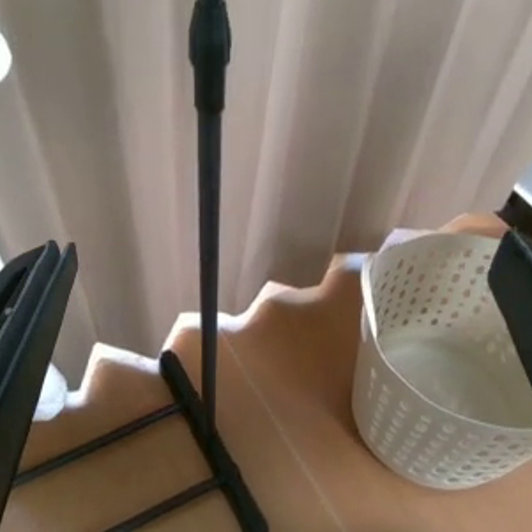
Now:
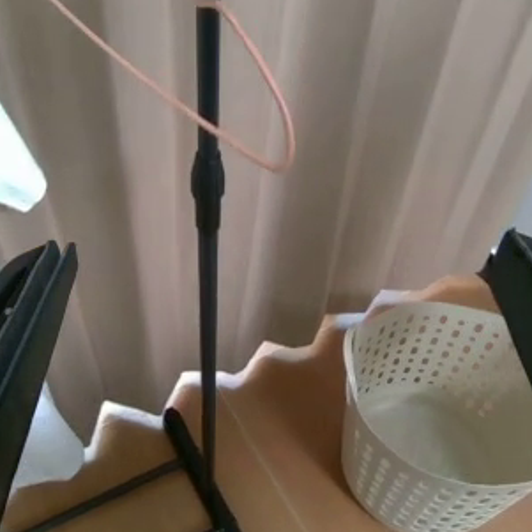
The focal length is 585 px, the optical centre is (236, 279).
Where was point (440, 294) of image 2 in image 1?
[459, 232]
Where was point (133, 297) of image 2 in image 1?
[123, 221]
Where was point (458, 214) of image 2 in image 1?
[483, 143]
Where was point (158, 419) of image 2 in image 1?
[153, 363]
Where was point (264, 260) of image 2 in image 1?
[270, 185]
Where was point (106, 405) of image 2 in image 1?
[98, 348]
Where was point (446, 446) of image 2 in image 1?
[464, 392]
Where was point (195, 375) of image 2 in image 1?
[194, 316]
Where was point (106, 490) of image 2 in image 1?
[98, 437]
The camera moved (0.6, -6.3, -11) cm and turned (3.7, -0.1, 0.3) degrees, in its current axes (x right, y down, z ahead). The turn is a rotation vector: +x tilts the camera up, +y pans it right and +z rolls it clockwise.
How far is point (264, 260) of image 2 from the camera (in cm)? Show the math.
In image 1: (270, 185)
Lens distortion: small
Without the rotation = (270, 185) rotated by (-3.7, 0.1, -0.3) degrees = (270, 223)
Disparity in y = 223 - 260 = -37 px
Pixels from centre = 223 - 279 = -56 px
Depth = (focal length * move down - pixels from centre * move ahead) / disparity = (585 * (-6.3) - (-56) * (-11)) / (-37) = (-3685.5 - 616) / (-37) = -4301.5 / (-37) = 116.3 cm
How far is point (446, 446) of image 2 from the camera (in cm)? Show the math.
In image 1: (464, 392)
Lens distortion: small
Without the rotation = (464, 392) rotated by (-3.7, 0.1, -0.3) degrees = (469, 431)
Disparity in x = 469 - 446 = 23 px
Pixels from centre = 469 - 236 = 233 px
Depth = (focal length * move right - pixels from centre * move ahead) / disparity = (585 * 0.6 - 233 * (-11)) / 23 = (351 - (-2563)) / 23 = 2914 / 23 = 126.7 cm
